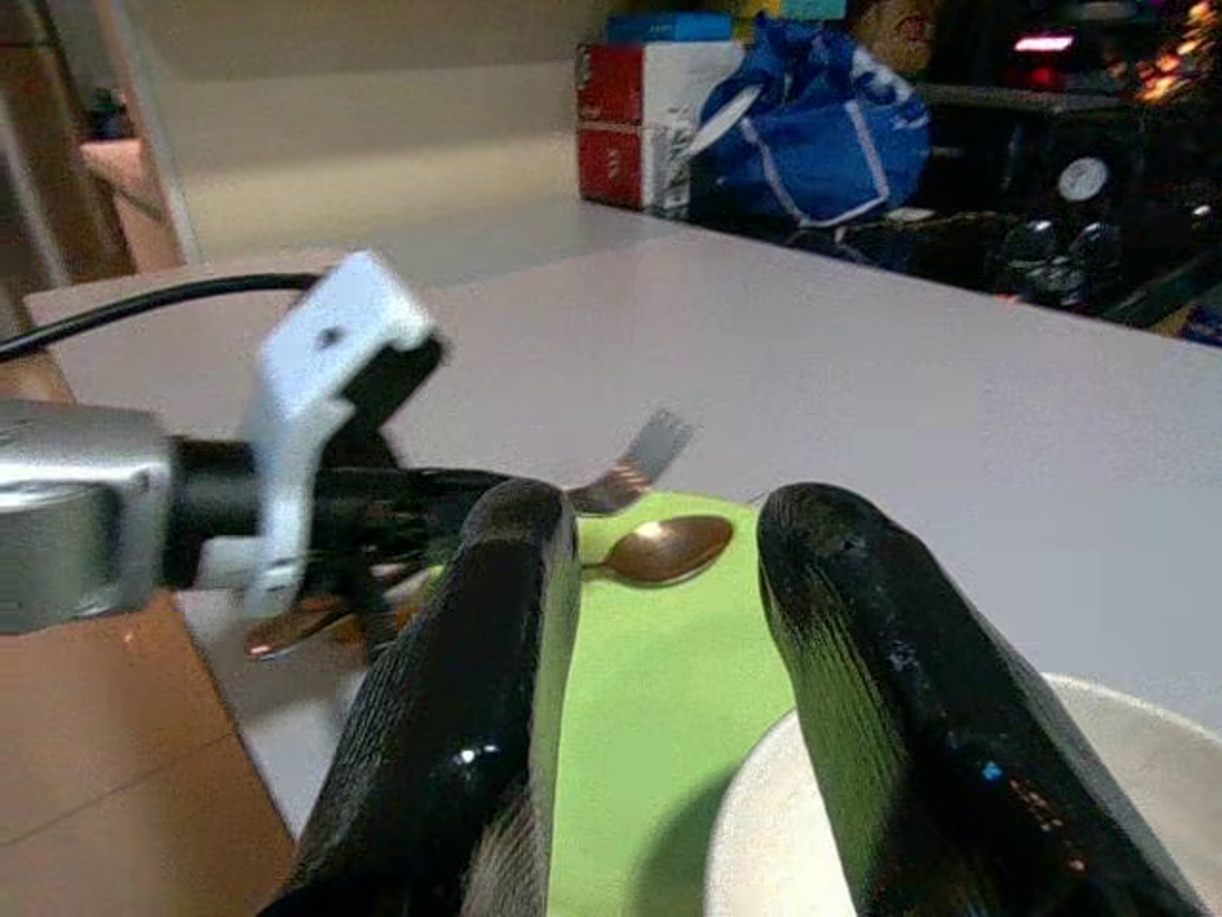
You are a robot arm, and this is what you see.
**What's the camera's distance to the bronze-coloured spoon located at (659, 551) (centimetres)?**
36.2 cm.

